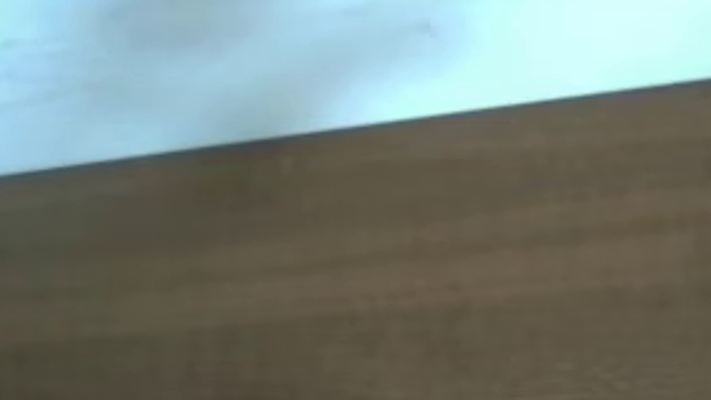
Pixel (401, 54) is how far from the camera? Roughly 56.8 cm.
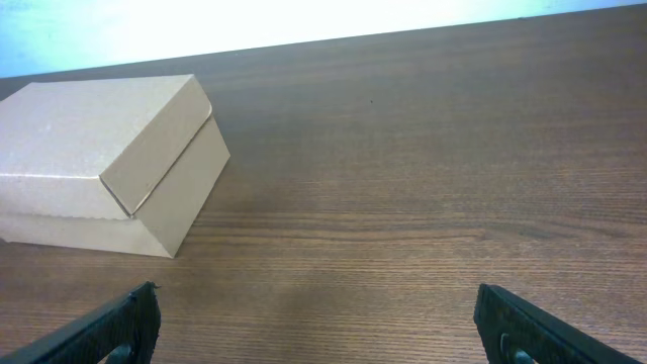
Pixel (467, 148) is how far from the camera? Roughly 32.3 cm.
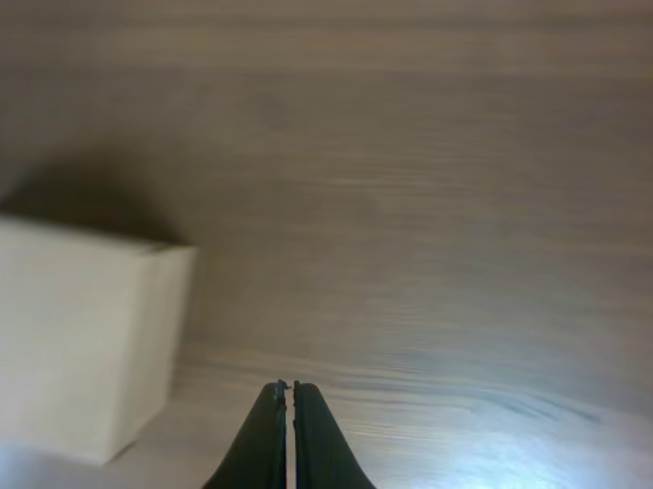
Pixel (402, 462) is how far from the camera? Roughly 36.3 cm.
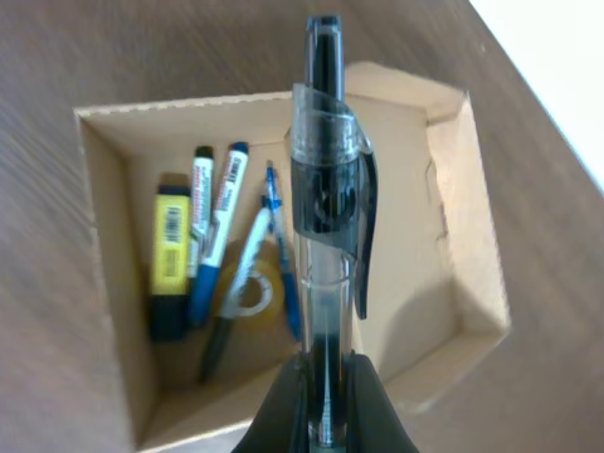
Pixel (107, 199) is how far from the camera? Roughly 26.2 cm.
